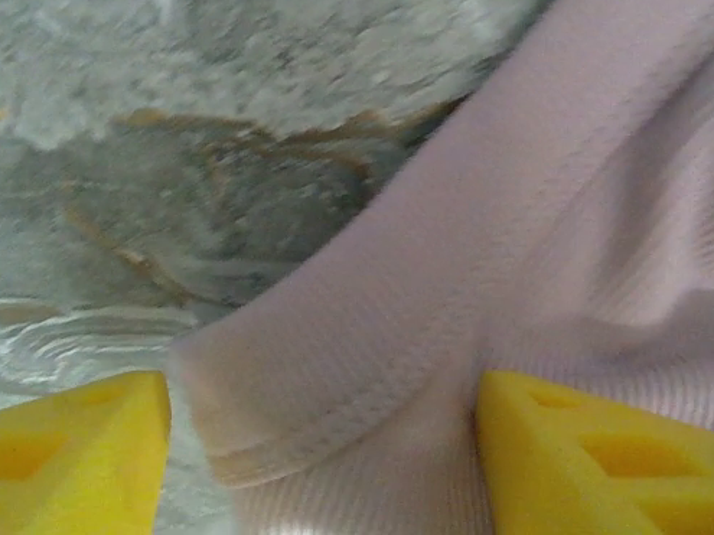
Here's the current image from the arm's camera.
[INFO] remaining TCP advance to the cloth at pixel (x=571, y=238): 14 mm.
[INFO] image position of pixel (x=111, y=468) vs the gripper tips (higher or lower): Lower.
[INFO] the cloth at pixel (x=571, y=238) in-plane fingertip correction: Right 42 mm, up 23 mm.
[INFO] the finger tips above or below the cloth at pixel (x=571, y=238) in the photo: Below.
